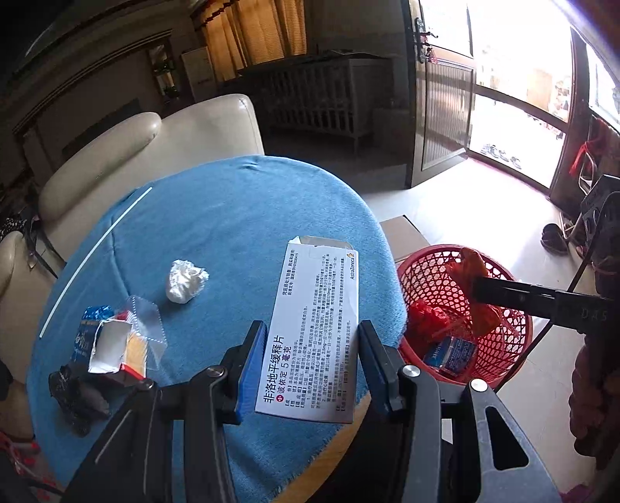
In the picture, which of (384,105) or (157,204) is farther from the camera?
(384,105)

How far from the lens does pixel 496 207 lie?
3.921 feet

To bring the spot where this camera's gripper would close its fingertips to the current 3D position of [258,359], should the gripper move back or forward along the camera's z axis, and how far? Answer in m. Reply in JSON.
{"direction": "back", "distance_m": 0.032}

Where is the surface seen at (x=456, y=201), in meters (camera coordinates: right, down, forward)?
(0.949, -0.418, 1.284)

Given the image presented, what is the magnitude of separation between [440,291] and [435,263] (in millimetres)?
73

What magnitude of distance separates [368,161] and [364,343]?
6.194 feet

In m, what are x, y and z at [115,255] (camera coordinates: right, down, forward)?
(-0.435, -0.022, 0.404)

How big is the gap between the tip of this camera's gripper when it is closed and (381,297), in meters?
0.150

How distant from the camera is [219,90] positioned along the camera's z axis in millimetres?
3223

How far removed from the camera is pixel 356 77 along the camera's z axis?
4.373 ft

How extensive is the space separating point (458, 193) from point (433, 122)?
508 millimetres

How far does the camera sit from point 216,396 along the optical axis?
6.8cm

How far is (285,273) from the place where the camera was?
0.137 m

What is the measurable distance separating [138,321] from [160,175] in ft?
2.062

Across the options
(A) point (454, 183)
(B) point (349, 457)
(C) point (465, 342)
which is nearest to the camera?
(B) point (349, 457)

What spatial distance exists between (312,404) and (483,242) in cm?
134.9

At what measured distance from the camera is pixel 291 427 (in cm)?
17.9

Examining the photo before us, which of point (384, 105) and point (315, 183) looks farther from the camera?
point (384, 105)

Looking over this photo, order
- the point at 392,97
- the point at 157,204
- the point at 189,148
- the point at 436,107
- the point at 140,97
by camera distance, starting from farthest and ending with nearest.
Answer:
the point at 140,97, the point at 392,97, the point at 436,107, the point at 189,148, the point at 157,204

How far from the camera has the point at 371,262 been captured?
0.291 meters

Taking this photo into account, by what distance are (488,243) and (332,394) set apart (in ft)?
4.433

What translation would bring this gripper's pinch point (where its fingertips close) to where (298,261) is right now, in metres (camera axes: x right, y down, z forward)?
(-0.006, -0.037, 0.011)

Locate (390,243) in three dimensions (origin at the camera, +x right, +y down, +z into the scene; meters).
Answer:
(0.188, -0.051, 0.531)

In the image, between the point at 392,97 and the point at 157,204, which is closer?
the point at 157,204

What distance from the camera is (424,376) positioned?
0.072 metres

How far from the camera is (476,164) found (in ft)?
5.188

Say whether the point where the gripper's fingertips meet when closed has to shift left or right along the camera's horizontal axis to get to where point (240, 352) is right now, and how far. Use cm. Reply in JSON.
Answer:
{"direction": "left", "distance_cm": 2.8}
